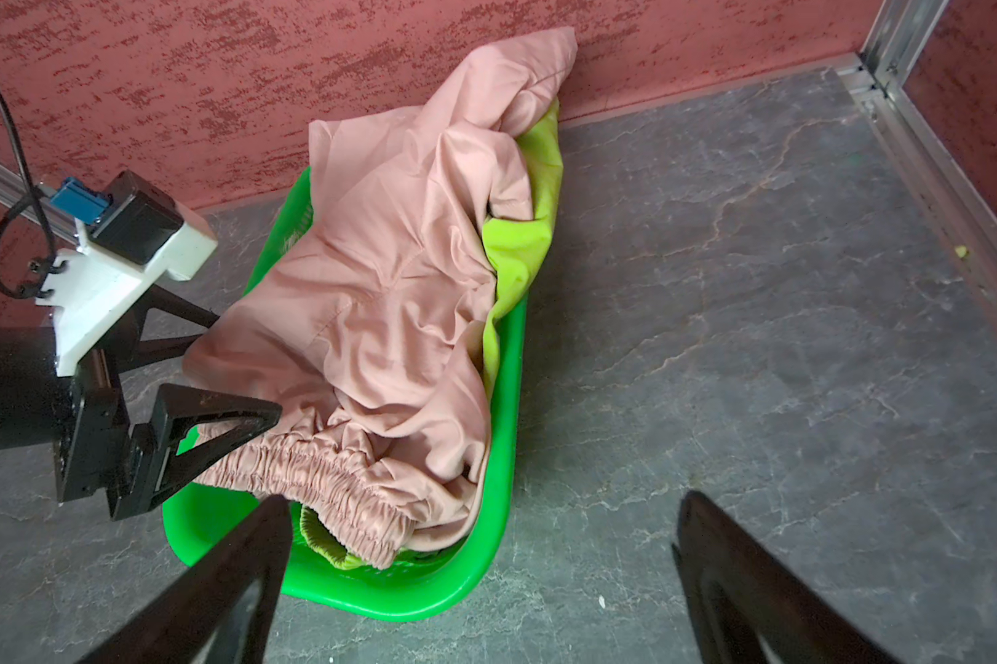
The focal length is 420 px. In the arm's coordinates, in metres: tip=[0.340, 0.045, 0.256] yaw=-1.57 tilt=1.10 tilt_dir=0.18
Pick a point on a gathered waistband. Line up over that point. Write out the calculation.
Gathered waistband: pixel (303, 469)
Spot straight below the gripper: (588, 568)
Error right in the image ≈ -0.166 m
Error up in the image ≈ 0.051 m
Image right, in the arm's axes = (cos(yaw), sin(yaw)) = (cos(-1.57), sin(-1.57)) = (0.001, -1.000)
Image up, in the arm's axes = (-sin(yaw), cos(yaw)) = (1.000, 0.001)
Move = error right · image right + error up · image up = -0.166 · (0.001, -1.000) + 0.051 · (1.000, 0.001) = (0.051, 0.166) m
Goal = tip + move = (0.340, 0.045) + (0.051, 0.166) = (0.391, 0.211) m
Distance to move = √(0.051² + 0.166²) = 0.174 m
Lined up to begin with (within 0.02 m)? 0.174 ≥ 0.02, so no
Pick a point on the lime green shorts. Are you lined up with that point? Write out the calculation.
Lime green shorts: pixel (523, 226)
Spot straight below the gripper: (588, 568)
Error right in the image ≈ -0.001 m
Error up in the image ≈ 0.175 m
Image right, in the arm's axes = (cos(yaw), sin(yaw)) = (cos(-1.57), sin(-1.57)) = (0.001, -1.000)
Image up, in the arm's axes = (-sin(yaw), cos(yaw)) = (1.000, 0.001)
Move = error right · image right + error up · image up = -0.001 · (0.001, -1.000) + 0.175 · (1.000, 0.001) = (0.175, 0.001) m
Goal = tip + move = (0.340, 0.045) + (0.175, 0.001) = (0.515, 0.046) m
Distance to move = √(0.175² + 0.001²) = 0.175 m
Lined up (within 0.02 m)? 0.175 ≥ 0.02, so no
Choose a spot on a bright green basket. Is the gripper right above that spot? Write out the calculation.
Bright green basket: pixel (469, 570)
Spot straight below the gripper: (588, 568)
Error right in the image ≈ -0.053 m
Error up in the image ≈ -0.003 m
Image right, in the arm's axes = (cos(yaw), sin(yaw)) = (cos(-1.57), sin(-1.57)) = (0.001, -1.000)
Image up, in the arm's axes = (-sin(yaw), cos(yaw)) = (1.000, 0.001)
Move = error right · image right + error up · image up = -0.053 · (0.001, -1.000) + (-0.003) · (1.000, 0.001) = (-0.003, 0.053) m
Goal = tip + move = (0.340, 0.045) + (-0.003, 0.053) = (0.337, 0.098) m
Distance to move = √((-0.003)² + 0.053²) = 0.053 m
Lined up (within 0.02 m)? 0.053 ≥ 0.02, so no
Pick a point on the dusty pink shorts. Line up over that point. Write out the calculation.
Dusty pink shorts: pixel (392, 283)
Spot straight below the gripper: (588, 568)
Error right in the image ≈ -0.122 m
Error up in the image ≈ 0.187 m
Image right, in the arm's axes = (cos(yaw), sin(yaw)) = (cos(-1.57), sin(-1.57)) = (0.001, -1.000)
Image up, in the arm's axes = (-sin(yaw), cos(yaw)) = (1.000, 0.001)
Move = error right · image right + error up · image up = -0.122 · (0.001, -1.000) + 0.187 · (1.000, 0.001) = (0.187, 0.122) m
Goal = tip + move = (0.340, 0.045) + (0.187, 0.122) = (0.527, 0.167) m
Distance to move = √(0.187² + 0.122²) = 0.223 m
Lined up to begin with (within 0.02 m)? 0.223 ≥ 0.02, so no
